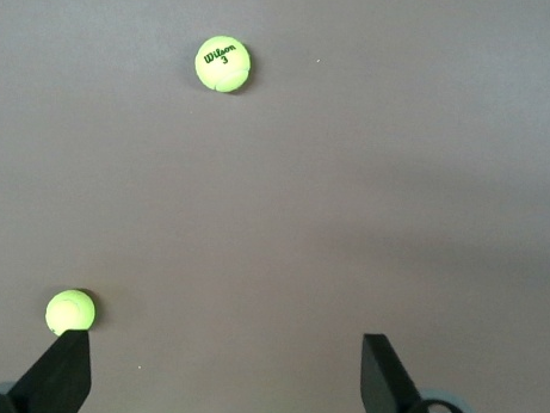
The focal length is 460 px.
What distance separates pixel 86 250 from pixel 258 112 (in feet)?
1.082

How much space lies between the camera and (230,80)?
570mm

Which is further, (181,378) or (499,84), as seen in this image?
(181,378)

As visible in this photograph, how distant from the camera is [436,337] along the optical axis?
69.7 centimetres

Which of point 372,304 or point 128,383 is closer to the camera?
point 372,304

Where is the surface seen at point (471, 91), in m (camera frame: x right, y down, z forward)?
(0.259, -0.152, 0.611)

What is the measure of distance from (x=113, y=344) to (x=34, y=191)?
26.6cm

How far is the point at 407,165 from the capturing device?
0.638 metres

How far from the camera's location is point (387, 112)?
0.622 meters

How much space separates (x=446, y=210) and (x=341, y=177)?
0.502ft

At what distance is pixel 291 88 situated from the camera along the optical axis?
61.9 centimetres

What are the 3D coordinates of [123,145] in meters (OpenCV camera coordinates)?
(-0.215, -0.088, 0.645)

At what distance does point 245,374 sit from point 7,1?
0.639m

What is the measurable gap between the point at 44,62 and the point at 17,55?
0.041 m

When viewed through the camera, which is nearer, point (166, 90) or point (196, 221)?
point (166, 90)

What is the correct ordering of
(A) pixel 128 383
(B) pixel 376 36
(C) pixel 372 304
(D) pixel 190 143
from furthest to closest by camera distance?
(A) pixel 128 383 → (C) pixel 372 304 → (D) pixel 190 143 → (B) pixel 376 36

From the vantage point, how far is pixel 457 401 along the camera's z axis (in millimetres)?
720

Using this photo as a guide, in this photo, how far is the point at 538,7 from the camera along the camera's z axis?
0.584m

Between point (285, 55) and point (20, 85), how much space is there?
14.81 inches

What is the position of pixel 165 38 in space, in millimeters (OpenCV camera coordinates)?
(-148, -227, 608)

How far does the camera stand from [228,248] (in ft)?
2.221

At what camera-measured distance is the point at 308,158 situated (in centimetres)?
64.0

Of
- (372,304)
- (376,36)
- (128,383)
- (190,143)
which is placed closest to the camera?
(376,36)
